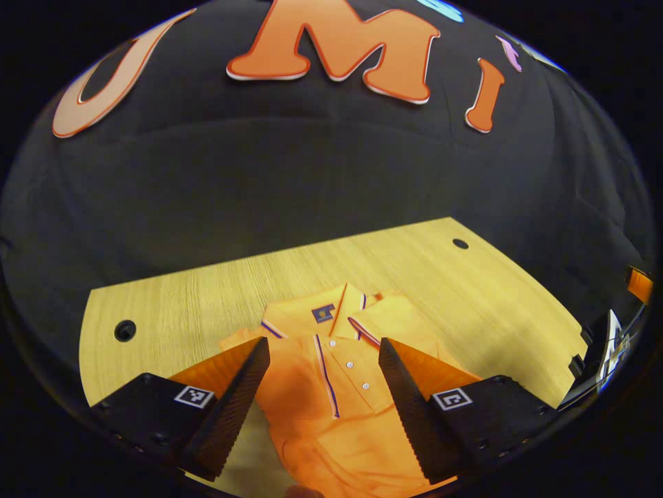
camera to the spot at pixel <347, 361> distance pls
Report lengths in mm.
around 277 millimeters
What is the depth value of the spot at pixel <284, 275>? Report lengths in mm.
around 426 millimeters
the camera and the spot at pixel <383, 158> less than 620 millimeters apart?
yes
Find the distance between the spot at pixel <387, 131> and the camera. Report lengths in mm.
around 375 millimeters
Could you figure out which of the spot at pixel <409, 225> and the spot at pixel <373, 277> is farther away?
the spot at pixel <409, 225>
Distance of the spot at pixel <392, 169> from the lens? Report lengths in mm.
around 447 millimeters
